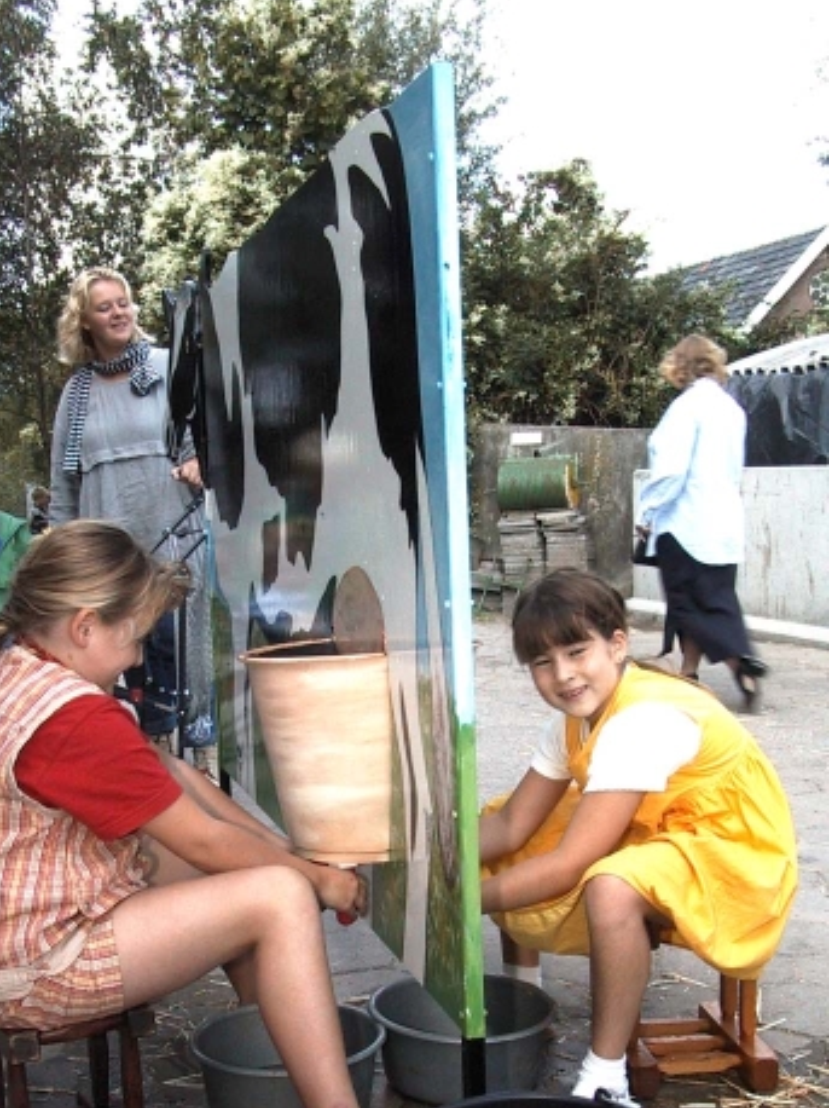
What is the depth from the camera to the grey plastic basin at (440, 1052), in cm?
296.7
